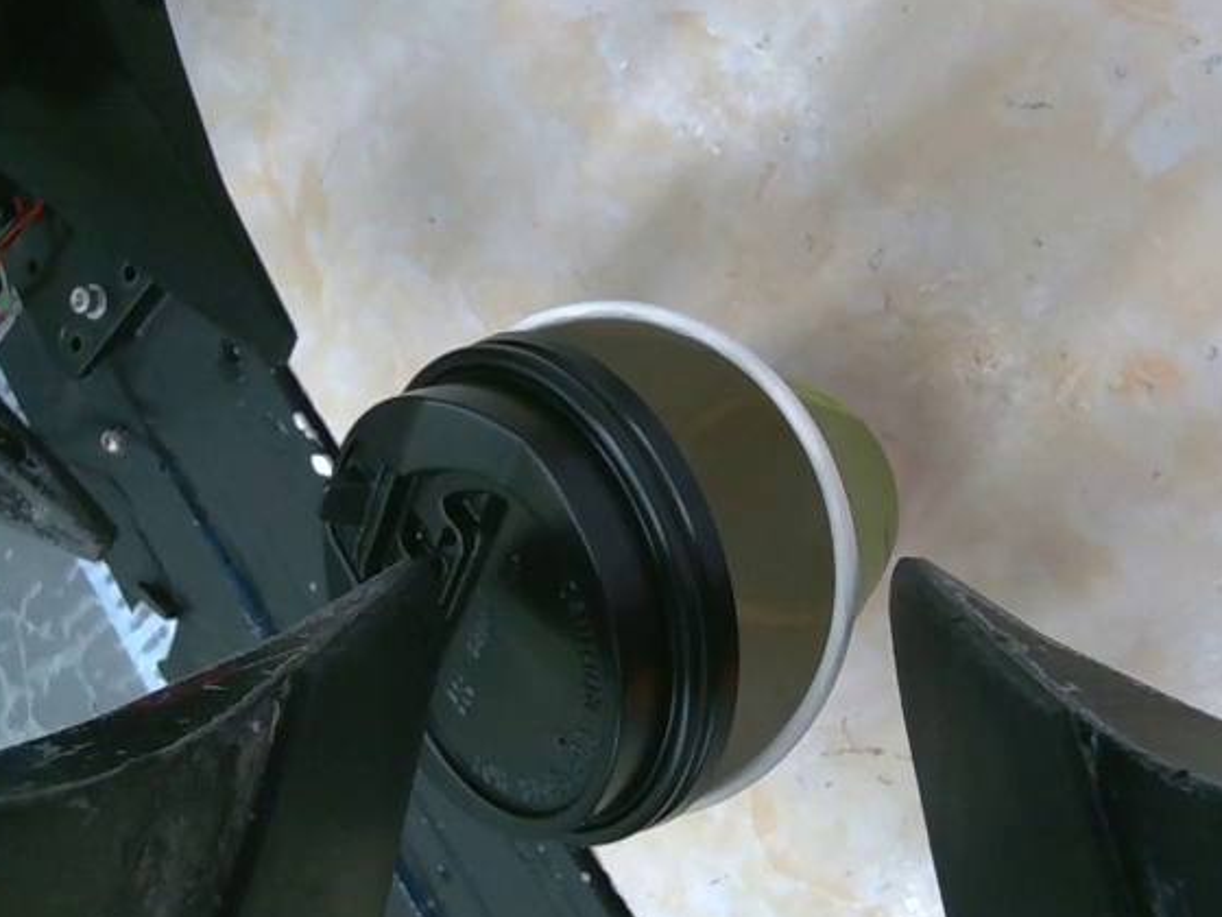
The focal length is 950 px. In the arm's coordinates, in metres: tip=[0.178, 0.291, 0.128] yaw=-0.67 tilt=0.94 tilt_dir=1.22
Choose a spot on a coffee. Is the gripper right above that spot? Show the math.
Coffee: pixel (727, 509)
Going straight down, the gripper lands at: (665, 577)
Gap right in the picture ≈ 0.011 m
Gap up in the picture ≈ 0.012 m
Picture right, in the arm's axes = (cos(yaw), sin(yaw)) = (cos(-0.67), sin(-0.67)) = (0.784, -0.621)
Picture up, in the arm's axes = (-sin(yaw), cos(yaw)) = (0.621, 0.784)
Move = gap right × picture right + gap up × picture up = 0.011 × (0.784, -0.621) + 0.012 × (0.621, 0.784) = (0.016, 0.003) m
New position = tip + move = (0.178, 0.291) + (0.016, 0.003) = (0.194, 0.294) m
Distance to move = √(0.016² + 0.003²) = 0.016 m
Lined up (within 0.02 m)? 0.016 < 0.02, so yes
